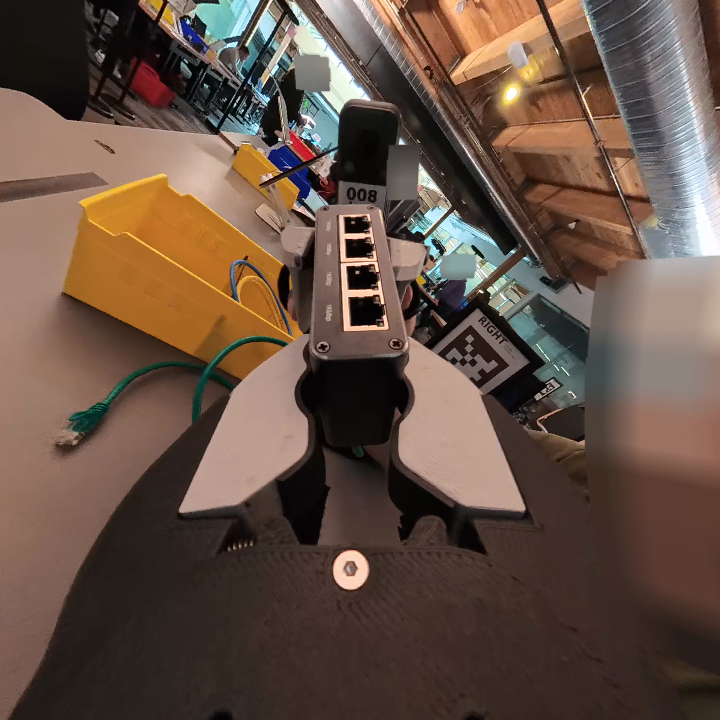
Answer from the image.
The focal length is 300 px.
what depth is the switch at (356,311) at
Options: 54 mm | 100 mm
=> 100 mm
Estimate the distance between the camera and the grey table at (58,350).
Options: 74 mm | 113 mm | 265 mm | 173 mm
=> 265 mm
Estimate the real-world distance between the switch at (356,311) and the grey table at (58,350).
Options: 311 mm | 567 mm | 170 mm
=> 311 mm
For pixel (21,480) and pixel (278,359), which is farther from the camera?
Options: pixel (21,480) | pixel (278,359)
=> pixel (21,480)
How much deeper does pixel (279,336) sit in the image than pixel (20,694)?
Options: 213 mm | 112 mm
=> 213 mm
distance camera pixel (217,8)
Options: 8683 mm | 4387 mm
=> 4387 mm
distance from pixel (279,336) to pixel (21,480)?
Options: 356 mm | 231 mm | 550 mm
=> 231 mm
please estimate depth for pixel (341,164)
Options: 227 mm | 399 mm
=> 227 mm
